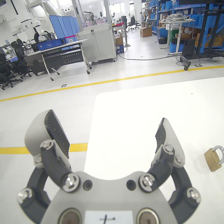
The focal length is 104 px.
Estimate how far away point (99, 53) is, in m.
2.895
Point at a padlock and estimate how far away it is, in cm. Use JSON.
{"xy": [215, 159], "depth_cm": 21.1}
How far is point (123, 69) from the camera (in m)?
2.460
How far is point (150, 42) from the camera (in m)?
3.839
